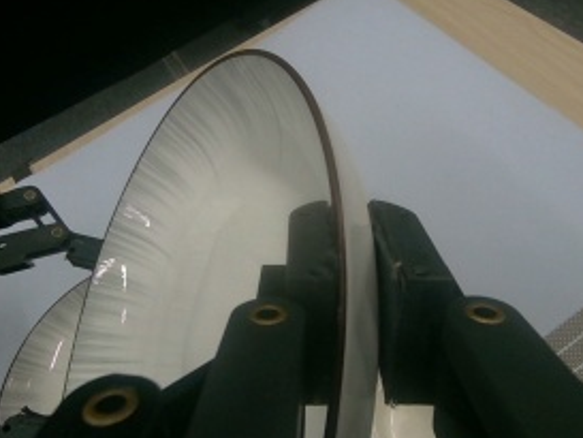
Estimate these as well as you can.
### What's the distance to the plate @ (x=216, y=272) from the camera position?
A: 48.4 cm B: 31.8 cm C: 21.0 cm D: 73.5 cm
C: 21.0 cm

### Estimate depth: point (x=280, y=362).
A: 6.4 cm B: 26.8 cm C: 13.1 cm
A: 6.4 cm

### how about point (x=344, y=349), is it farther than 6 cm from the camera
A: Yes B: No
A: Yes

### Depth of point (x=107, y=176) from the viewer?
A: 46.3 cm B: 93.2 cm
A: 46.3 cm

